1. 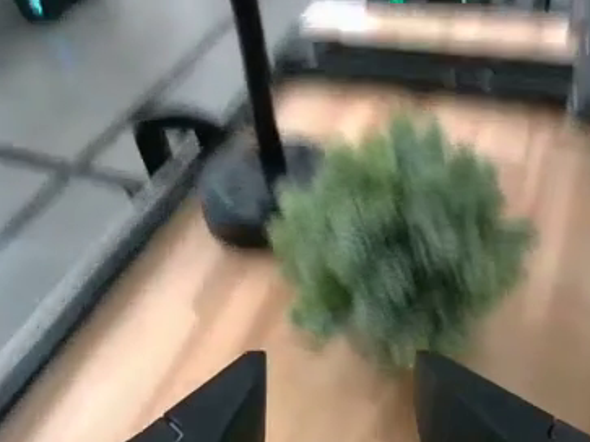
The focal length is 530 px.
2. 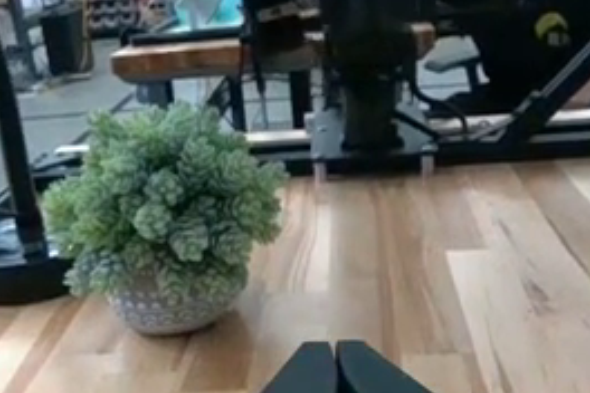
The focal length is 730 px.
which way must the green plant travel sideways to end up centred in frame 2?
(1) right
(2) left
(1) right
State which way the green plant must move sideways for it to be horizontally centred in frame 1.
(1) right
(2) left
(2) left
